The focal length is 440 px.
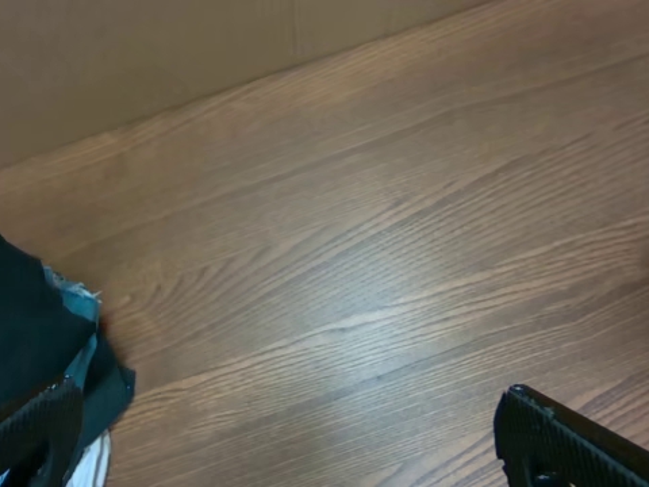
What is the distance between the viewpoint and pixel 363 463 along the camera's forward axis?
47.0 centimetres

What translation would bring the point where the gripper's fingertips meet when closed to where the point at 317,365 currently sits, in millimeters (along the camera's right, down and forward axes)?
(-1, 106, 409)

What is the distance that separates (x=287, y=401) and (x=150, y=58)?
1.480 feet

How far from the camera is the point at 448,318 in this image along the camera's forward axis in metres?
0.52

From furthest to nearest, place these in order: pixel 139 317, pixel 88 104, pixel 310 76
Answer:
pixel 310 76 → pixel 88 104 → pixel 139 317

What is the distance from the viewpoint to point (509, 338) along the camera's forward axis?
1.685 feet

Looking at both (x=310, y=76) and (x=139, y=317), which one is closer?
(x=139, y=317)

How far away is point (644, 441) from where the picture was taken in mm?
478

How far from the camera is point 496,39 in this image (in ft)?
2.17

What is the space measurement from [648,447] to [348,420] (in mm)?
310

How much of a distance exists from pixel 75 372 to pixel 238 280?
20.4 cm

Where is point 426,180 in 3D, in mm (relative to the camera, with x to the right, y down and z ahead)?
(131, -82, 584)

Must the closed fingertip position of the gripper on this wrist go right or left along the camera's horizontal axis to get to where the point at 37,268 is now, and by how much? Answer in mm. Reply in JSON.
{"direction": "left", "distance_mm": 251}

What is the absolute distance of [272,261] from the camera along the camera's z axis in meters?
0.55

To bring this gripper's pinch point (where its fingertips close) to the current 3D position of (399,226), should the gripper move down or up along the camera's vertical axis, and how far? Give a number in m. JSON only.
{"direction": "up", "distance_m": 0.055}

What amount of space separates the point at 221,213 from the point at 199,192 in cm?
4.4

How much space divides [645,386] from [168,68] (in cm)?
67.7

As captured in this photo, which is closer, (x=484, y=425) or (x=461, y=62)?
(x=484, y=425)

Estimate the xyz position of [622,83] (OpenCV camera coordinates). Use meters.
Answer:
(0.409, -0.221, 0.632)

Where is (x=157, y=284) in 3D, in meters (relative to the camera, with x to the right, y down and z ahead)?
(-0.211, 0.052, 0.539)

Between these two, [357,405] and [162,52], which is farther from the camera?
[162,52]

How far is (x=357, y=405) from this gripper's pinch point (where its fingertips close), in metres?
0.42

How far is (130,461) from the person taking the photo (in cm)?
46.9

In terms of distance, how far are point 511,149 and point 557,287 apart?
18.9 cm

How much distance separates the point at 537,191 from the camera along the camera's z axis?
0.58 metres

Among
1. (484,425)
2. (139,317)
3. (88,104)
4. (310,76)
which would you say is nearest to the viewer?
(484,425)

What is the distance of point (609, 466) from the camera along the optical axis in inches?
2.61
